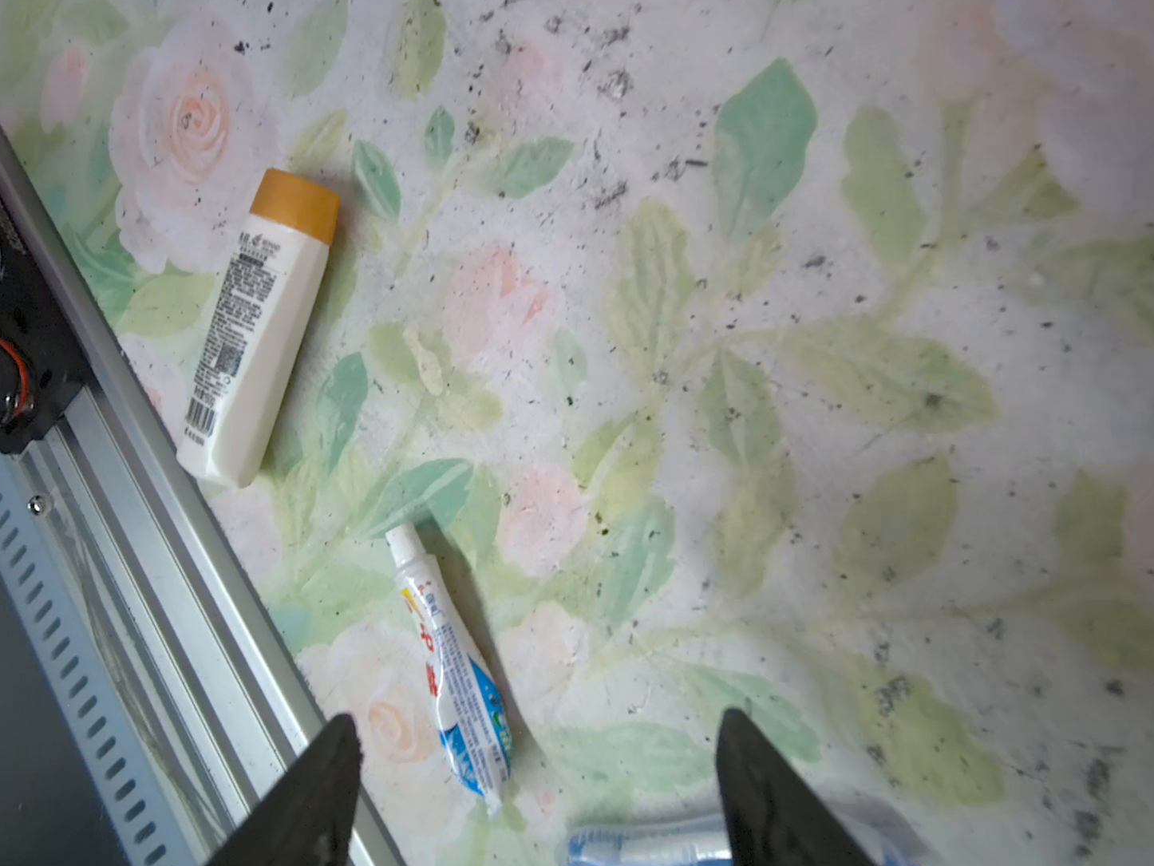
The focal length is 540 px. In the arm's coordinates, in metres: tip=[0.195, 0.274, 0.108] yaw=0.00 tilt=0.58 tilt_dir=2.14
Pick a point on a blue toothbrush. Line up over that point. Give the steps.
Blue toothbrush: at (645, 852)
Spot straight below the gripper: (630, 588)
Gap right in the picture: about 0.007 m
Gap up in the picture: about -0.078 m
Picture right, in the arm's axes = (cos(yaw), sin(yaw)) = (cos(0.00), sin(0.00)) = (1.000, 0.000)
Picture up, in the arm's axes = (-sin(yaw), cos(yaw)) = (0.000, 1.000)
Move = gap right * picture right + gap up * picture up = 0.007 * (1.000, 0.000) + (-0.078) * (0.000, 1.000) = (0.007, -0.078) m
New position = tip + move = (0.195, 0.274) + (0.007, -0.078) = (0.202, 0.196) m
Length of the move = sqrt(0.007^2 + (-0.078)^2) = 0.078 m
Lined up before the move (within 0.02 m)? 0.078 >= 0.02, so no
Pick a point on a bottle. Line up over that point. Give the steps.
Bottle: at (259, 326)
Spot straight below the gripper: (630, 588)
Gap right in the picture: about -0.139 m
Gap up in the picture: about 0.088 m
Picture right, in the arm's axes = (cos(yaw), sin(yaw)) = (cos(0.00), sin(0.00)) = (1.000, 0.000)
Picture up, in the arm's axes = (-sin(yaw), cos(yaw)) = (0.000, 1.000)
Move = gap right * picture right + gap up * picture up = -0.139 * (1.000, 0.000) + 0.088 * (0.000, 1.000) = (-0.139, 0.088) m
New position = tip + move = (0.195, 0.274) + (-0.139, 0.088) = (0.056, 0.362) m
Length of the move = sqrt((-0.139)^2 + 0.088^2) = 0.165 m
Lined up before the move (within 0.02 m)? 0.165 >= 0.02, so no
